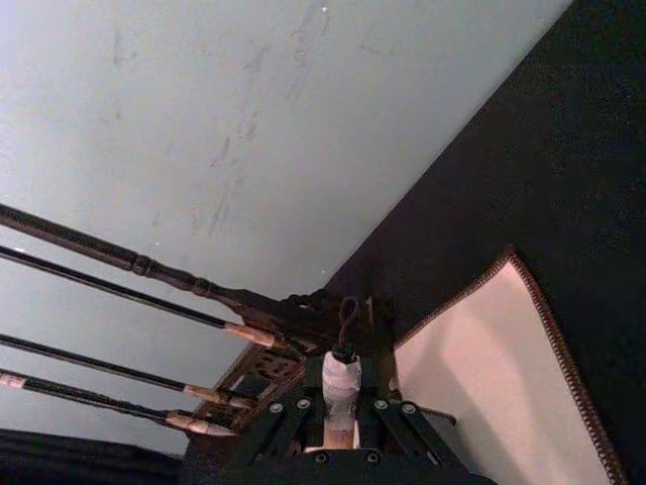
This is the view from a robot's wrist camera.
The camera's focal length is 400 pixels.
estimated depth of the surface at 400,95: 34.0 cm
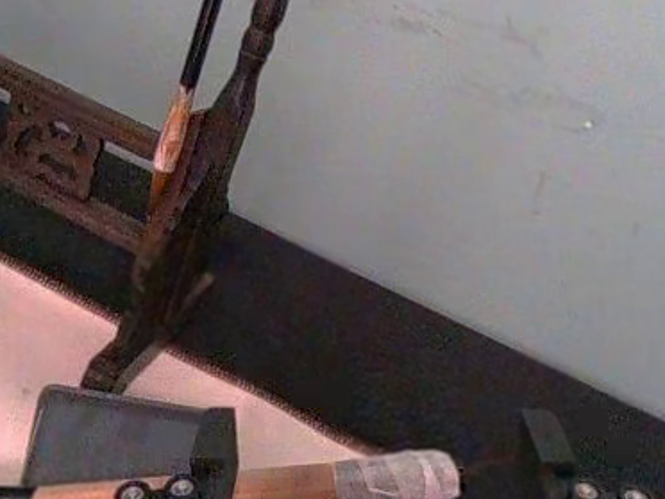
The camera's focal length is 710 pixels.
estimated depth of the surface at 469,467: 36.1 cm
